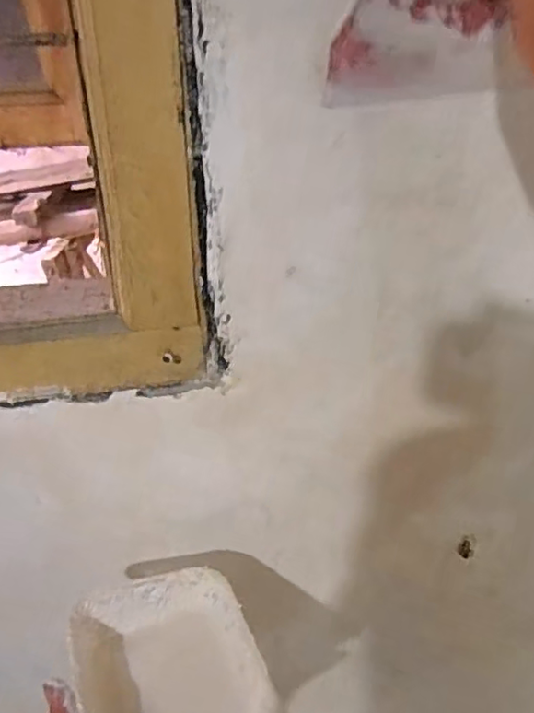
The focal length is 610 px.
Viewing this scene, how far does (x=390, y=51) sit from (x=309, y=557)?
1.300 feet

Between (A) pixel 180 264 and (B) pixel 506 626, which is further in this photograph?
(B) pixel 506 626

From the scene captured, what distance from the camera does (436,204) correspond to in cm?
39.6

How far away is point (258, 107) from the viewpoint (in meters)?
0.351

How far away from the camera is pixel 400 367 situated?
1.487 feet

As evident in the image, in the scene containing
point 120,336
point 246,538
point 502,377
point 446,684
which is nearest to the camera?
point 120,336

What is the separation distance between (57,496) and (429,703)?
52.4cm

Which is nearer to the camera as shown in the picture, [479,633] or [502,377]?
[502,377]

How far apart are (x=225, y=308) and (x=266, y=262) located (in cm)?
4.1

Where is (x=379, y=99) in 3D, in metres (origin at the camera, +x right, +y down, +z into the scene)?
(0.063, -0.143, 0.352)

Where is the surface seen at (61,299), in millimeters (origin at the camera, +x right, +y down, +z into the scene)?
(-148, -40, 435)

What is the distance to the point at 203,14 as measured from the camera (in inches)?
12.76

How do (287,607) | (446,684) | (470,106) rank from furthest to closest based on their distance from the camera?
(446,684)
(287,607)
(470,106)

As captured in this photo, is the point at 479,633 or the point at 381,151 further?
the point at 479,633

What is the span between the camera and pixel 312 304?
0.420m

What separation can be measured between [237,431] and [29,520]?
183mm

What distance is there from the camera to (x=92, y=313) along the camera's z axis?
0.412m

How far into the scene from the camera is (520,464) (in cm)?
52.7

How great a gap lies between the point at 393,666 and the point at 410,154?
54.6 centimetres

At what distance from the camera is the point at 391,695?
687 mm

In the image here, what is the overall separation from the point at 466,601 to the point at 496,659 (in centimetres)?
12.4

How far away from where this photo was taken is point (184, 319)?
1.352 ft

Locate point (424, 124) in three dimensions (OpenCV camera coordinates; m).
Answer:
(0.091, -0.134, 0.365)
